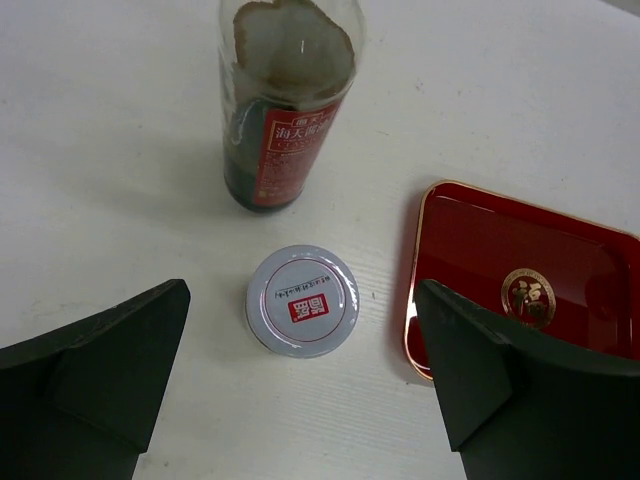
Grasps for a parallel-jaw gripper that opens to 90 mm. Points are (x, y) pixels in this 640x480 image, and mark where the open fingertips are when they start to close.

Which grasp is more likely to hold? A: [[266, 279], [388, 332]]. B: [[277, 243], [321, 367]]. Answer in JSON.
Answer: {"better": "B", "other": "finger_hits_object"}

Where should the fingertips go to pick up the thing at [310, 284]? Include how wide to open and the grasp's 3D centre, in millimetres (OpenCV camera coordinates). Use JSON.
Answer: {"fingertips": [[265, 245], [327, 367]], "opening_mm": 83, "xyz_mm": [-10, 36, 237]}

